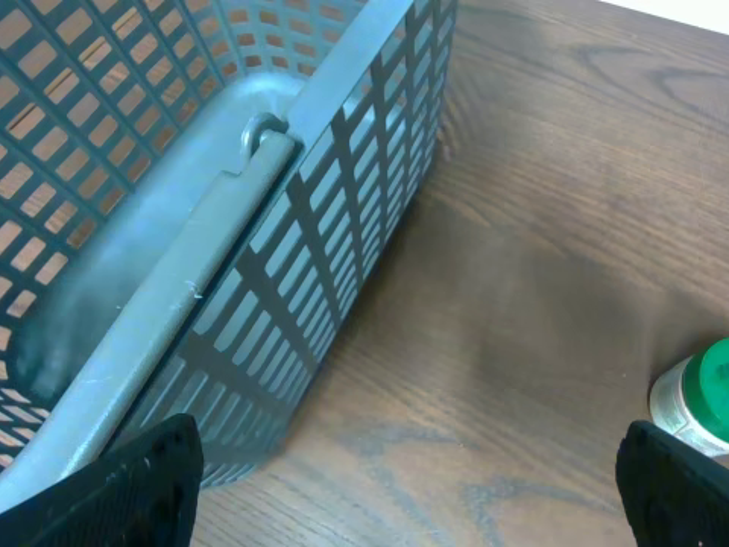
[request] How far into the scene is the spot at pixel [594, 458], counting from the camera? Answer in a sentence.
[reply] That's 34.9 centimetres.
[request] Work out how far the spot at pixel [261, 471] is from the camera's viewpoint. Tell me briefly.
[reply] Estimated at 37.8 centimetres.
[request] From the camera, how far is the spot at pixel [391, 310]? Answer in a sentence.
[reply] The spot at pixel [391, 310] sits about 42.0 centimetres away.
